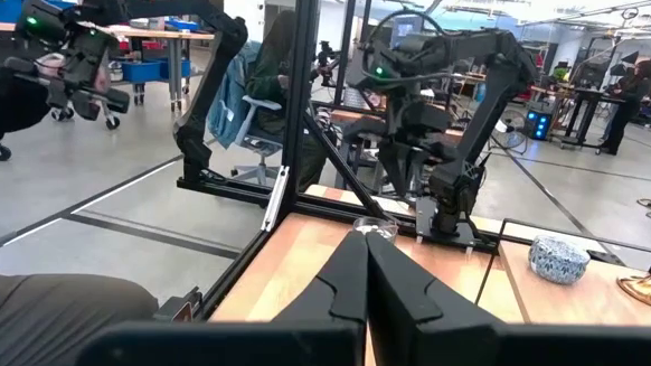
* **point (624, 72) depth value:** 503 cm
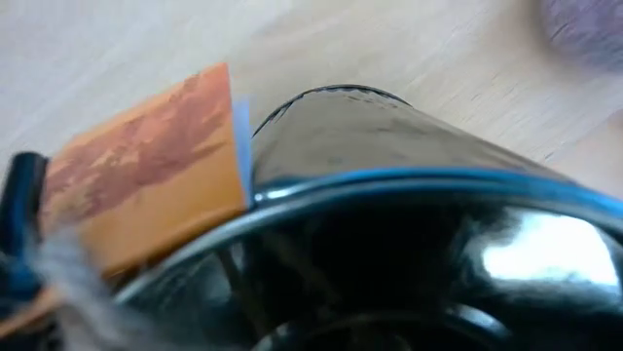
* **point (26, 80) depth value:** 12 cm
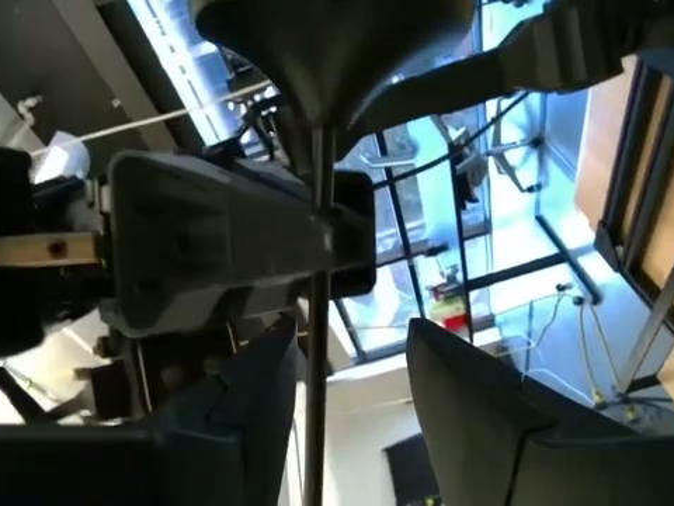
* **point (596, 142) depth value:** 67 cm
